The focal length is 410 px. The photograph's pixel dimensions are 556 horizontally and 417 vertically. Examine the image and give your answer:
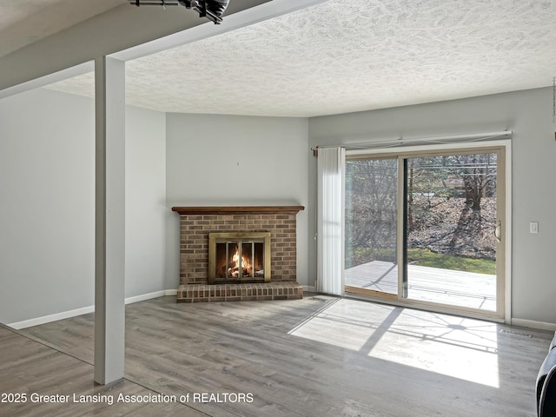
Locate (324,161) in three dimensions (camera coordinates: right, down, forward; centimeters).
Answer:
(66, -67, 582)

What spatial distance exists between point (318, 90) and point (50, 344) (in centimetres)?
365

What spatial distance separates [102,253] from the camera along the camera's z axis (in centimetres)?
294

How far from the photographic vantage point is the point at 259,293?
5.51 metres

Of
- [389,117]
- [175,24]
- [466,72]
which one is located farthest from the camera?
[389,117]

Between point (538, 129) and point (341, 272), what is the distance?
2893 mm

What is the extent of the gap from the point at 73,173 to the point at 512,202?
16.3 ft

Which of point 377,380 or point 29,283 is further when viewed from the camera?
point 29,283

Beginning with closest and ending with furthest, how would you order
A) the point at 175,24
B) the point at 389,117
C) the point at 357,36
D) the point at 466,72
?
the point at 175,24
the point at 357,36
the point at 466,72
the point at 389,117

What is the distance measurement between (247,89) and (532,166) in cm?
318

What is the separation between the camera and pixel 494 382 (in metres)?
3.09

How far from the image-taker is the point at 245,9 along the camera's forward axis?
215cm

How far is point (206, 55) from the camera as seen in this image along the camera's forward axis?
3.50 meters

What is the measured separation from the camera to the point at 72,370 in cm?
317

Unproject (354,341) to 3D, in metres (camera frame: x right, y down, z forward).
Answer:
(0.73, 1.28, 3.94)

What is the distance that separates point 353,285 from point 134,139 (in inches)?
141

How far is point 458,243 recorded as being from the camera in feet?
16.3

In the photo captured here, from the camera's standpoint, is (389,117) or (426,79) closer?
(426,79)

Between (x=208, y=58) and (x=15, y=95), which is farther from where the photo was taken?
(x=15, y=95)

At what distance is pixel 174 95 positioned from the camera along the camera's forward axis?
15.8 feet

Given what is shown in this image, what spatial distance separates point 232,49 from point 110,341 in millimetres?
2440

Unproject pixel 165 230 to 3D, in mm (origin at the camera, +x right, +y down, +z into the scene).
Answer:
(-1583, 312, 5793)

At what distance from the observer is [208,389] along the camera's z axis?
293cm
